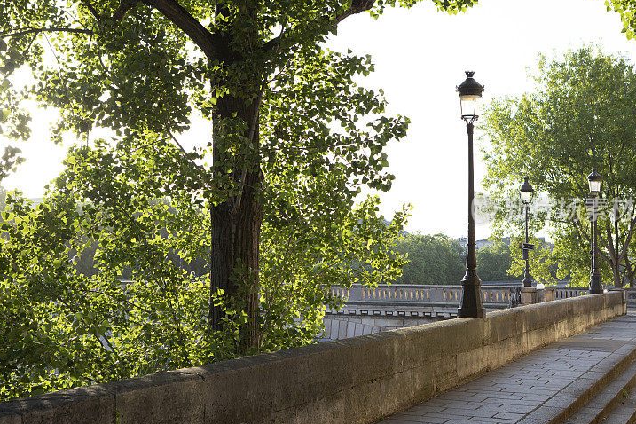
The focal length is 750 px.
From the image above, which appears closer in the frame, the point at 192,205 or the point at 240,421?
the point at 240,421

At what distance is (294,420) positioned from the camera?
5310 mm

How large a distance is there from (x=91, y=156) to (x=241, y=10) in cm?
252

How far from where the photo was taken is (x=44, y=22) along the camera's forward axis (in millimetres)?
10487

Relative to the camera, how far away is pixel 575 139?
41328mm

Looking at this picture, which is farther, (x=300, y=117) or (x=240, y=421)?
(x=300, y=117)

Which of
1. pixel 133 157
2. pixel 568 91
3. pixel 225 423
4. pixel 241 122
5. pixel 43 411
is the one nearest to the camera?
pixel 43 411

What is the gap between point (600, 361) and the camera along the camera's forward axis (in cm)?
1074

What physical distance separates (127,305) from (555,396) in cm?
511

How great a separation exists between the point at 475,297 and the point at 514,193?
36500mm

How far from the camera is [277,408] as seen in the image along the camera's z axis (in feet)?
16.9

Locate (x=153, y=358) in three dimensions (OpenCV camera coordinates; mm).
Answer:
(-1857, 1661, 8432)

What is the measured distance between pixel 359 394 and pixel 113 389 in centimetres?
271

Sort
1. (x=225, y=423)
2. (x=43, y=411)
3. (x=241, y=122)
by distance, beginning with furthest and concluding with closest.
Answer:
1. (x=241, y=122)
2. (x=225, y=423)
3. (x=43, y=411)

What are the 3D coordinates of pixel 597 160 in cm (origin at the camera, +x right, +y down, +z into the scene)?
(1542, -282, 4125)

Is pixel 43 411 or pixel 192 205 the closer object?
pixel 43 411

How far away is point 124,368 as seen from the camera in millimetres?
8548

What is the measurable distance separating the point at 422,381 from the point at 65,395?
435 cm

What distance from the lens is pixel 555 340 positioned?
1371cm

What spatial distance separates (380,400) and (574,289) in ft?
111

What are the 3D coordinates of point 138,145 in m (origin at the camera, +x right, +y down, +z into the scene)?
(-2.21, -0.82, 9.19)

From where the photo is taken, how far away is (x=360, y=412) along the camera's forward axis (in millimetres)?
6177

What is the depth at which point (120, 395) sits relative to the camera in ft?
12.8
